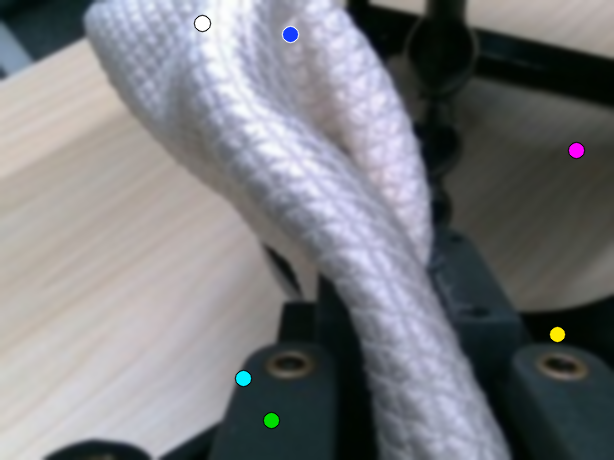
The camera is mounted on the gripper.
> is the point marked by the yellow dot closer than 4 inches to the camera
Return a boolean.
False
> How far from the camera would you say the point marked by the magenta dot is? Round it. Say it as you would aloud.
Thirteen inches.
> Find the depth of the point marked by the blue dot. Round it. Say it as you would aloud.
Four inches.
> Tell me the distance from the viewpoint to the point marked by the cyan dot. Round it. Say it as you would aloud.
Three inches.
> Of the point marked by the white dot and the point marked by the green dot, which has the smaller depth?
The point marked by the green dot.
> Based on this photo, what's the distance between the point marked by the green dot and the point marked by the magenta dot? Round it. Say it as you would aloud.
Twelve inches.
